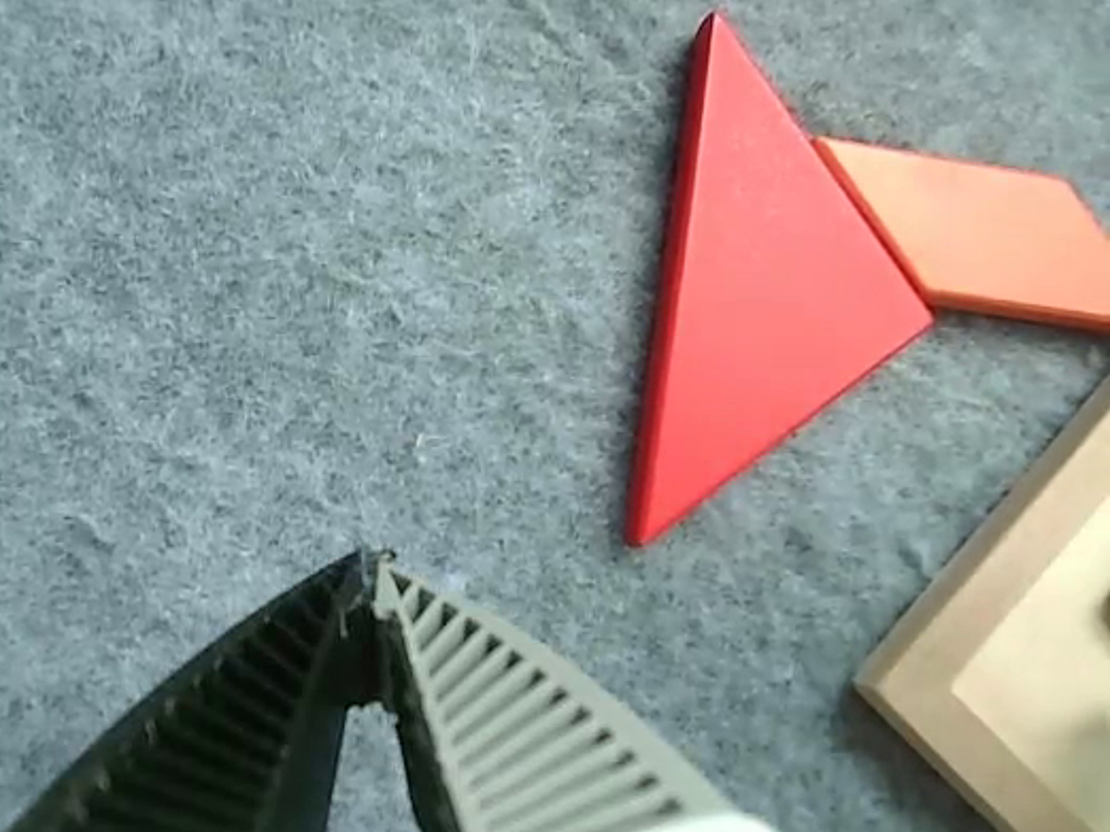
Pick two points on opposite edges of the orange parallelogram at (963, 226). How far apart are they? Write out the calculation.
Physical size ≈ 2.7 cm
Edge pixels: (949, 309), (974, 164)
Apparent size = √((974 − 949)² + (309 − 164)²) = 147 px
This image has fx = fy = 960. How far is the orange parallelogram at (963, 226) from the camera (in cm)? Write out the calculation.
Distance = focal length × physical size ÷ apparent size = 960 × 2.7 ÷ 147 = 17.6 cm
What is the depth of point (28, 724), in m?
0.16
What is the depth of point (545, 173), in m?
0.17
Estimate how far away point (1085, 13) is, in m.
0.19
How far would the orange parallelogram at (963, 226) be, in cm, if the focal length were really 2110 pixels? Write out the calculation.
Distance = focal length × physical size ÷ apparent size = 2110 × 2.7 ÷ 147 = 38.8 cm
